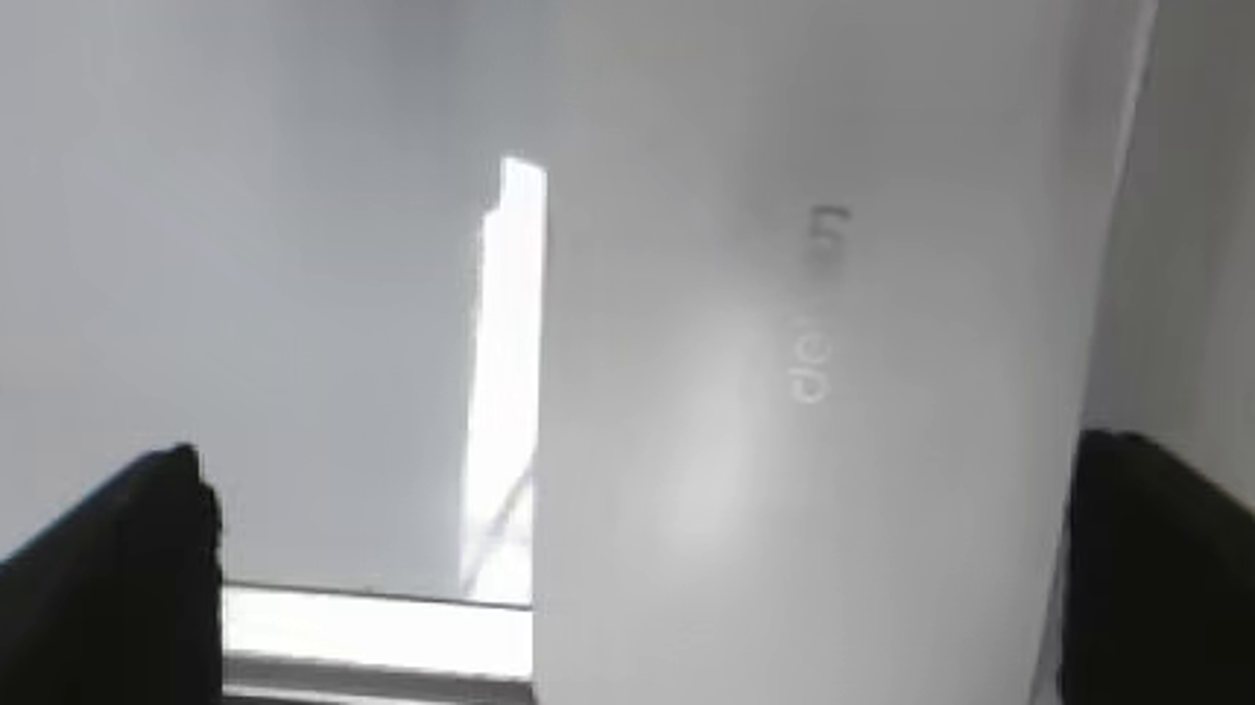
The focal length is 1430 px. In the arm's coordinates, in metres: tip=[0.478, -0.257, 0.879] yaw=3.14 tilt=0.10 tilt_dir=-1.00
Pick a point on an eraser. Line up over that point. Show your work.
Eraser: pixel (838, 206)
Where the gripper would land: (652, 307)
Error right in the picture ≈ 0.022 m
Error up in the picture ≈ 0.012 m
Picture right, in the arm's axes = (cos(yaw), sin(yaw)) = (cos(3.14), sin(3.14)) = (-1.000, 0.002)
Picture up, in the arm's axes = (-sin(yaw), cos(yaw)) = (-0.002, -1.000)
Move = error right * picture right + error up * picture up = 0.022 * (-1.000, 0.002) + 0.012 * (-0.002, -1.000) = (-0.022, -0.012) m
New position = tip + move = (0.478, -0.257) + (-0.022, -0.012) = (0.456, -0.269) m
Length of the move = sqrt((-0.022)^2 + (-0.012)^2) = 0.025 m
Lined up already (within 0.02 m)? 0.025 >= 0.02, so no
